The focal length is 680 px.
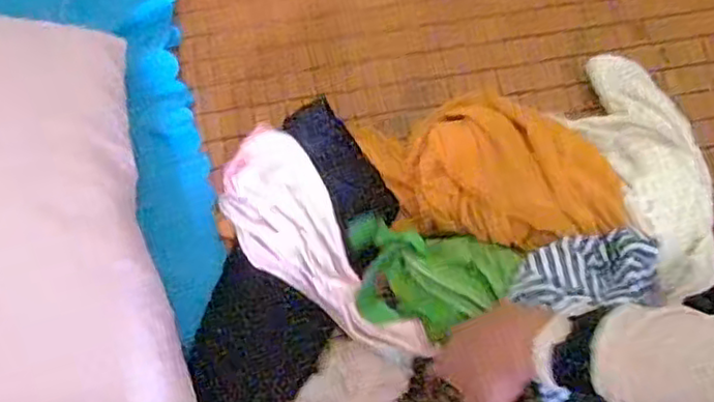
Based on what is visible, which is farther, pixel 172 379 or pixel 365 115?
pixel 365 115

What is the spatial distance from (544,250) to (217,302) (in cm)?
34.0

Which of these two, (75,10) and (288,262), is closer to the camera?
(288,262)

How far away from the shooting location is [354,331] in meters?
0.653

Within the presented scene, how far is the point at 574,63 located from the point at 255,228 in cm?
43.5

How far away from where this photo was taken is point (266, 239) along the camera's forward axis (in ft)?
2.315

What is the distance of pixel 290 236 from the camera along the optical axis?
0.685 m

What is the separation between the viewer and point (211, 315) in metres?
0.718

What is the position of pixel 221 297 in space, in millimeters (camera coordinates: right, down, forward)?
(-143, 103, 722)

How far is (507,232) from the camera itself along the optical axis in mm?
654

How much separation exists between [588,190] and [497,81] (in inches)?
9.49

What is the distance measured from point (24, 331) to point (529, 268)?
1.428 feet

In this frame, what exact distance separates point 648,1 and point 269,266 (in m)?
0.567

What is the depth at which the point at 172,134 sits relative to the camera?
31.07 inches

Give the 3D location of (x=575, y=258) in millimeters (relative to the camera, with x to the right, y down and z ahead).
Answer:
(199, 52, 617)

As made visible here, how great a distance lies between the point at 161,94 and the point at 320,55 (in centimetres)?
19.3

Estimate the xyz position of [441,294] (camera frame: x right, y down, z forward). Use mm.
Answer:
(78, 87, 627)

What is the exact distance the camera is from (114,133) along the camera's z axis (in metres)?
0.666

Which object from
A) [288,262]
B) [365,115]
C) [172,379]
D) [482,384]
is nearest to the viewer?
[482,384]

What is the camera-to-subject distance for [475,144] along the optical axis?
66.2 cm

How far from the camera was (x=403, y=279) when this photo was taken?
2.107ft

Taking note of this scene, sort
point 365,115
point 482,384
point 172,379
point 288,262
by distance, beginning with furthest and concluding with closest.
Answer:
point 365,115 > point 288,262 > point 172,379 > point 482,384

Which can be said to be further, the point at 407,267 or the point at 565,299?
the point at 407,267
